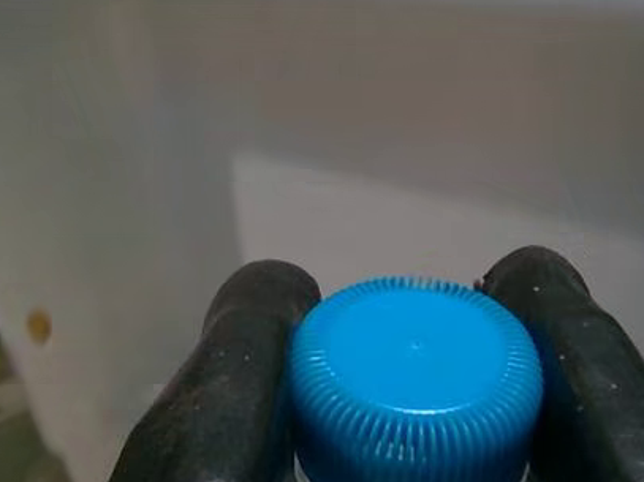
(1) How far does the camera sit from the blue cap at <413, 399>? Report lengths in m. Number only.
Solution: 0.065
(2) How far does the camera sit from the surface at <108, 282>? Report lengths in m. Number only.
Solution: 0.291
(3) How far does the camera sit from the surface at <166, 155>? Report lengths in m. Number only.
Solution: 0.274
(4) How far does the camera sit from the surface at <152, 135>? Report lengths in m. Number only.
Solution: 0.271
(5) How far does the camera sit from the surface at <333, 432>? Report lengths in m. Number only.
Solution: 0.066
